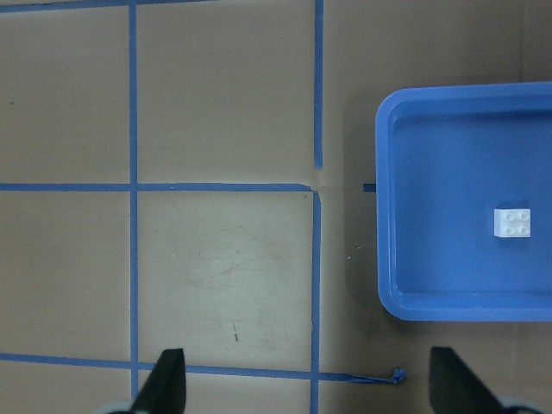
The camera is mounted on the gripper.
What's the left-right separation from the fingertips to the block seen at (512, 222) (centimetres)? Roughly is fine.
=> right 25
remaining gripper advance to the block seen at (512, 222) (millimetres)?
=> 298
